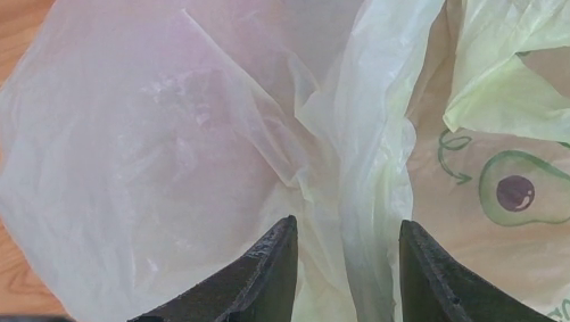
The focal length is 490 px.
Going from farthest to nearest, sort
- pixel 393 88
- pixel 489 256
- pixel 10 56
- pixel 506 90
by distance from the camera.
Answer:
pixel 10 56
pixel 489 256
pixel 506 90
pixel 393 88

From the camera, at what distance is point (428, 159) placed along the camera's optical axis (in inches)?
10.97

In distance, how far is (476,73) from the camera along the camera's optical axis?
0.792ft

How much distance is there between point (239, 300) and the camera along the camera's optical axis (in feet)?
0.28

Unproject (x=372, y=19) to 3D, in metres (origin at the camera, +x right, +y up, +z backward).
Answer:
(0.024, 0.039, -0.134)

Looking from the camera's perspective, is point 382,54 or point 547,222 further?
point 547,222

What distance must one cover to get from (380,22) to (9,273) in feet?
0.87

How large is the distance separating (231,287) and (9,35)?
26.4 centimetres

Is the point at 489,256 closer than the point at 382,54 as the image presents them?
No

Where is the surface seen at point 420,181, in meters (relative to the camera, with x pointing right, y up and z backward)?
(0.079, -0.012, -0.279)

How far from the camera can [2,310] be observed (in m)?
0.30

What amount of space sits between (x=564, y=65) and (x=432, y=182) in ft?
0.33

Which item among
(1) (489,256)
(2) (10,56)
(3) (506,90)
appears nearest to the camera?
(3) (506,90)

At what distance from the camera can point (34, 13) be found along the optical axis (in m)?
0.30

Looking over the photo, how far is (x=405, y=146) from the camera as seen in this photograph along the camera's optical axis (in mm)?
140

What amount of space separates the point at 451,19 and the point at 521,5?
0.127 feet

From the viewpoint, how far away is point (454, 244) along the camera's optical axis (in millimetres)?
278

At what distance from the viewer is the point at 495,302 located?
83 millimetres

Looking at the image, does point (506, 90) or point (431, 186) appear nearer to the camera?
point (506, 90)

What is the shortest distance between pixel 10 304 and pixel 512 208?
0.962ft

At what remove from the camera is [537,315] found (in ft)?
0.25

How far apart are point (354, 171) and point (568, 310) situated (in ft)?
0.61

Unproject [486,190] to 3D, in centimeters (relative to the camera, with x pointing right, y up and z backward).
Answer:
(11.9, -1.7, -27.7)
